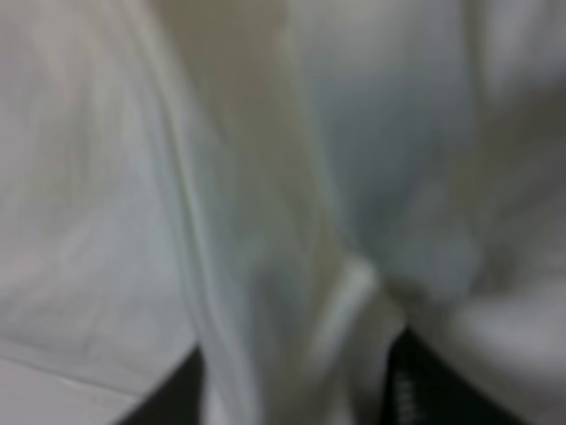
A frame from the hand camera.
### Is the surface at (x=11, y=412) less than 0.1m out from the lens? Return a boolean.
False

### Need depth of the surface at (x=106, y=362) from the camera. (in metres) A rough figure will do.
0.20m

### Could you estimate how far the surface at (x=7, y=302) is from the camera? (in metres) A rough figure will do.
0.20m

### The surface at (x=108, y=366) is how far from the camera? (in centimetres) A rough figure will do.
20cm

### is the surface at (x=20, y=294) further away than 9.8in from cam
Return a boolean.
False

